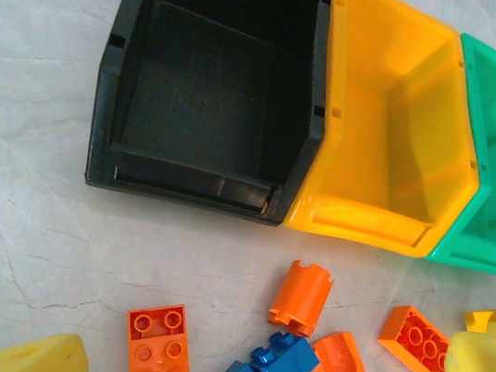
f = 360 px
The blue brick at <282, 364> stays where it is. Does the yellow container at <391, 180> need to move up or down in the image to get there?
Down.

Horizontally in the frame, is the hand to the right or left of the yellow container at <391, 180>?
Left.

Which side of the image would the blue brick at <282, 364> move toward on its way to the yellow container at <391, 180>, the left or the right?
Right.

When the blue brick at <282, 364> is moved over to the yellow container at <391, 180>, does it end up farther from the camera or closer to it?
Farther.

